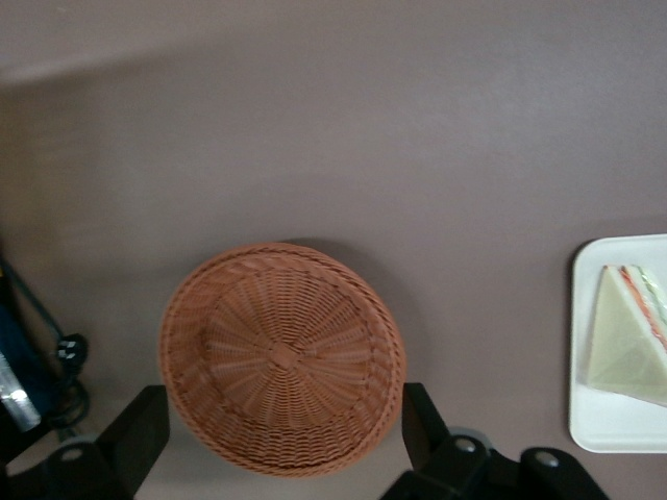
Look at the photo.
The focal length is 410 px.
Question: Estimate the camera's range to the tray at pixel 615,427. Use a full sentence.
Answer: The tray at pixel 615,427 has a depth from the camera of 19.1 in.

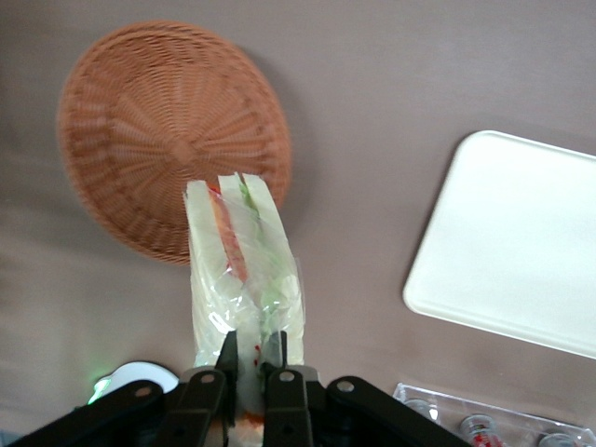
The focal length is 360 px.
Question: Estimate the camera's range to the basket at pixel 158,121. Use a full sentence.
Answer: The basket at pixel 158,121 has a depth from the camera of 18.6 in.

